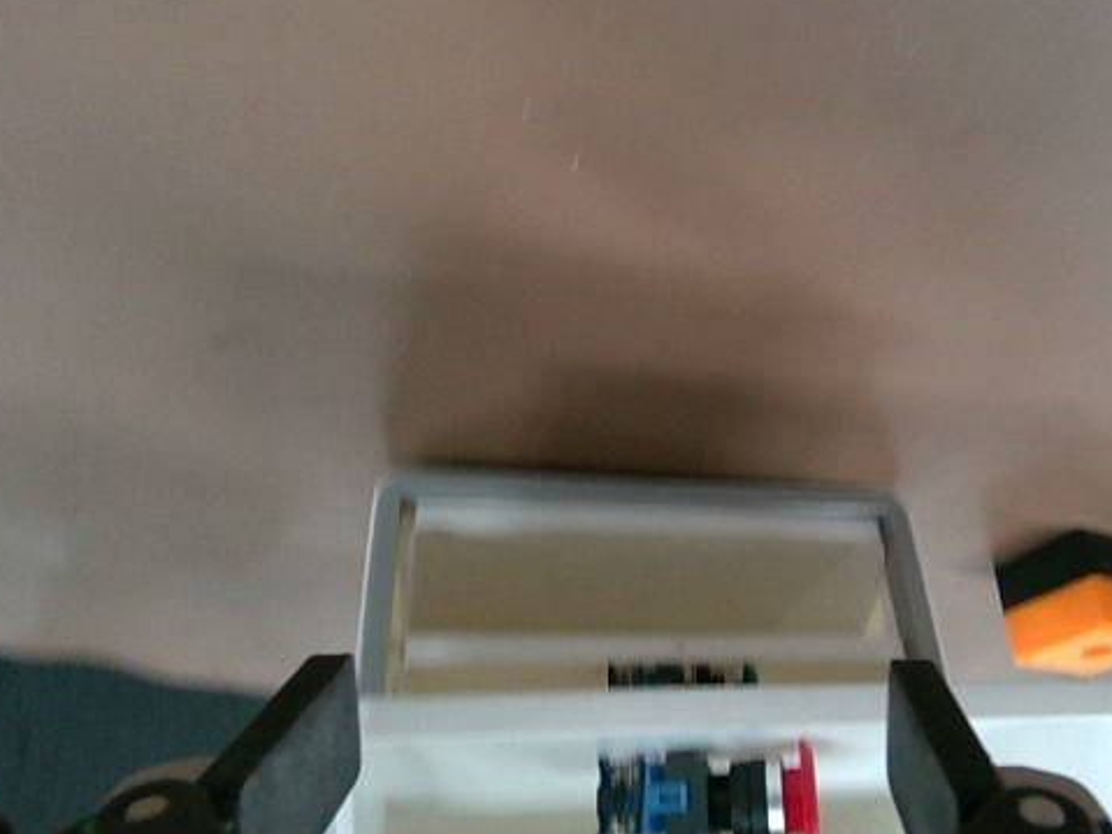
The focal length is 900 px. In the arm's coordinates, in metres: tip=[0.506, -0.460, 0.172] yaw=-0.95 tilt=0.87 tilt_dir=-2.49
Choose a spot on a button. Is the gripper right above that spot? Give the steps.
Button: pixel (718, 797)
Spot straight below the gripper: (614, 87)
Offset right in the image ≈ 0.024 m
Offset up in the image ≈ -0.197 m
Image right, in the arm's axes = (cos(yaw), sin(yaw)) = (cos(-0.95), sin(-0.95)) = (0.582, -0.813)
Image up, in the arm's axes = (-sin(yaw), cos(yaw)) = (0.813, 0.582)
Move = offset right × image right + offset up × image up = 0.024 × (0.582, -0.813) + (-0.197) × (0.813, 0.582) = (-0.146, -0.134) m
New position = tip + move = (0.506, -0.460) + (-0.146, -0.134) = (0.360, -0.594) m
Distance to move = √((-0.146)² + (-0.134)²) = 0.198 m
Lined up (within 0.02 m)? 0.198 ≥ 0.02, so no
